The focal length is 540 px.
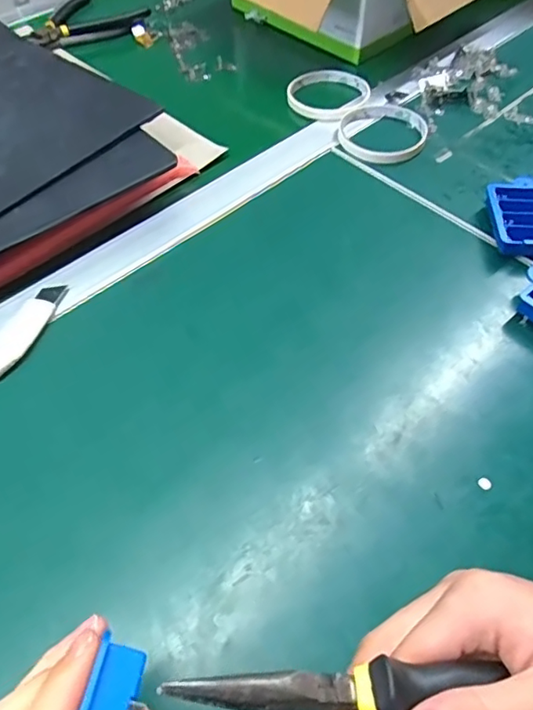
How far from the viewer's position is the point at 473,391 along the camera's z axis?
0.362m

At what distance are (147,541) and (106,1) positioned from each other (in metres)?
0.657

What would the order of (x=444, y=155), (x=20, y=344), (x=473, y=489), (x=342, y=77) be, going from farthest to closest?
(x=342, y=77) > (x=444, y=155) > (x=20, y=344) > (x=473, y=489)

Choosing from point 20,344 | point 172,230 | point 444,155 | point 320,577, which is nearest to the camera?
point 320,577

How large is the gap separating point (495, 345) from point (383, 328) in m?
0.078

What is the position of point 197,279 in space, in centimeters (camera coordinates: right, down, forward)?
(-5.3, -5.8, 42.1)

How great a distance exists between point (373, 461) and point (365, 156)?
0.303m

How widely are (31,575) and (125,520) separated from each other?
0.183 ft

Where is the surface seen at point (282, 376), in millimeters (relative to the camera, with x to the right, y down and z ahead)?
(11, 15, 371)

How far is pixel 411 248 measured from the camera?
0.447 metres

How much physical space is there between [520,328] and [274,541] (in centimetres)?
23.8

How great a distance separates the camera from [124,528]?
313 millimetres

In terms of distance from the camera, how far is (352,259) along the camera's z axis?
0.433 meters

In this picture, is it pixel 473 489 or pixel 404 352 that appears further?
pixel 404 352

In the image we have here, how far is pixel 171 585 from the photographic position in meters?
0.293

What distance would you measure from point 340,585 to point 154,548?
104mm

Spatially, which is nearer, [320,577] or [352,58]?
[320,577]

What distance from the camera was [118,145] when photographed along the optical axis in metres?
0.451

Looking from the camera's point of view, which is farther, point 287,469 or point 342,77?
point 342,77

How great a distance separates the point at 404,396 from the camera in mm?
362

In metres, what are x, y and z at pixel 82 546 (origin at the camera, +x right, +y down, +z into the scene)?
(-0.104, 0.108, 0.307)

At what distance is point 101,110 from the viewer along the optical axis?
471 millimetres

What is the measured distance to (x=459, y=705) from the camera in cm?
18.7
